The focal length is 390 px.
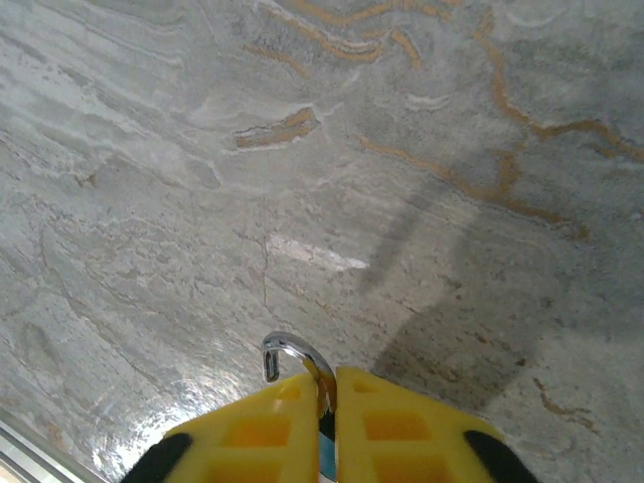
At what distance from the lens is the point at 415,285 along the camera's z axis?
9.1cm

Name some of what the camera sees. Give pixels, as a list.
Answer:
- padlock (292, 350)

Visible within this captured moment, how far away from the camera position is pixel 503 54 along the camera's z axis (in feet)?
0.226

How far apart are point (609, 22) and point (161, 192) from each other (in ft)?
0.369

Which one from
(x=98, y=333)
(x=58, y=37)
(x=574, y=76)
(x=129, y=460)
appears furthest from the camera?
(x=129, y=460)

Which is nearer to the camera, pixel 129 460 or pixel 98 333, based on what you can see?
pixel 98 333

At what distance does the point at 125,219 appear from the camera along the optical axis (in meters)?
0.131

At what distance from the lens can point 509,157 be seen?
0.242 feet

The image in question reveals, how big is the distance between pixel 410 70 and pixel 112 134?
9.4 cm

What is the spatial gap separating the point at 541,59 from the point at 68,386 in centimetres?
23.0

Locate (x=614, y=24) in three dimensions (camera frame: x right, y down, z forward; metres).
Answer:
(0.046, -0.034, 0.061)

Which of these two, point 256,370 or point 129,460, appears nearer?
point 256,370

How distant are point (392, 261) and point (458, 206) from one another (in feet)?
0.064

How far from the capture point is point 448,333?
0.091 meters

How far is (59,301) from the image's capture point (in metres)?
0.170

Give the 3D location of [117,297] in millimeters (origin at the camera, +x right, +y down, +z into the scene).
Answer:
(-78, 21, 148)

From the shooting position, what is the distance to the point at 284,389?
8.1 cm

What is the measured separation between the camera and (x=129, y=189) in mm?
126
